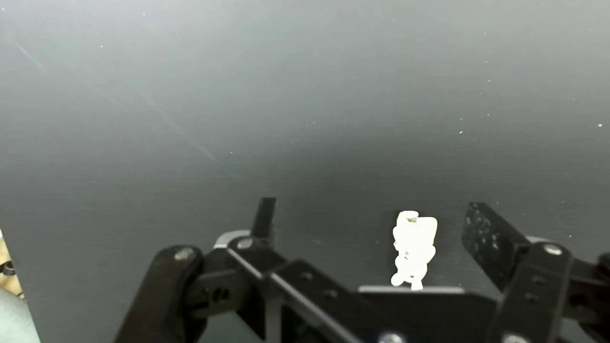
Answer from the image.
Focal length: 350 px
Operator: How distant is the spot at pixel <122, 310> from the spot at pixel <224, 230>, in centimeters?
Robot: Best guess: 20.7 cm.
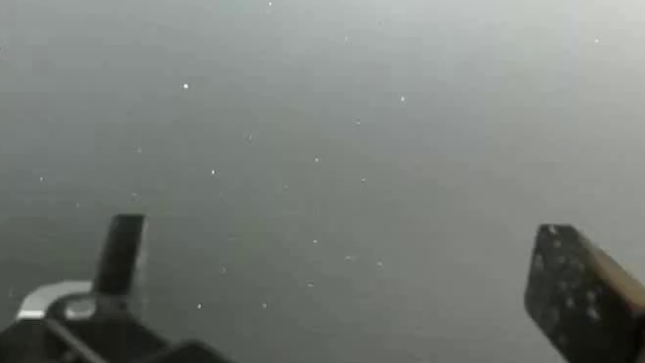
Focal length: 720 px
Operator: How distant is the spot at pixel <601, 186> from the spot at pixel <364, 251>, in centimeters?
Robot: Best guess: 17.5 cm.
